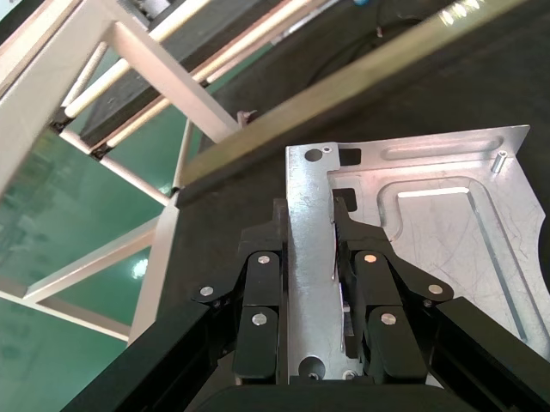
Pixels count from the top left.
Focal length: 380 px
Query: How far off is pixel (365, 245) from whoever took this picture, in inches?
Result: 5.0 inches
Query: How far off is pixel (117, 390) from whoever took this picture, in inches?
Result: 3.0 inches
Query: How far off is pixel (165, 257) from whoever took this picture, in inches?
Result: 15.9 inches
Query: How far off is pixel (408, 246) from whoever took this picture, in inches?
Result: 7.0 inches
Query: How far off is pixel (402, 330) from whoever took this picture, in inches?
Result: 3.5 inches
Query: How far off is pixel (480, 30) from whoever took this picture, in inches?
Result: 11.9 inches
